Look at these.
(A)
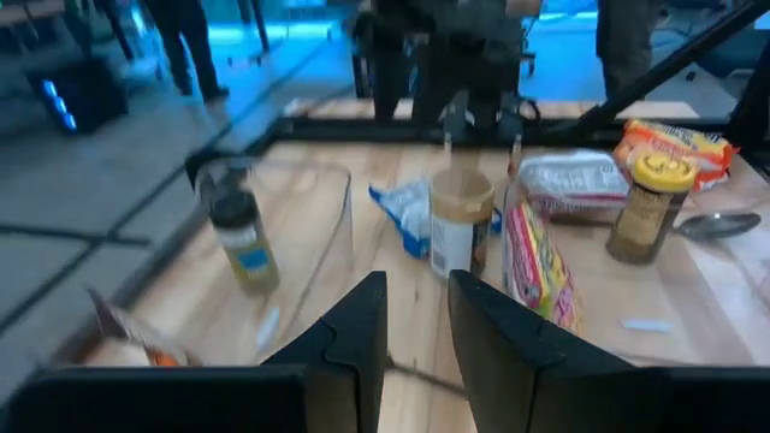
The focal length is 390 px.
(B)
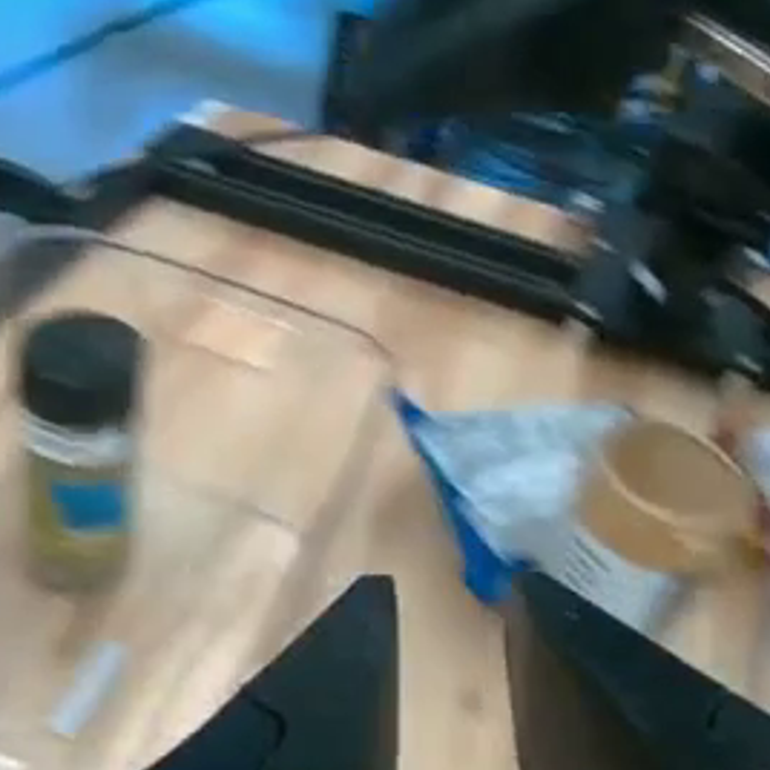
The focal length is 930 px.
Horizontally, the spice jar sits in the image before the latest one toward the right.
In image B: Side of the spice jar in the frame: left.
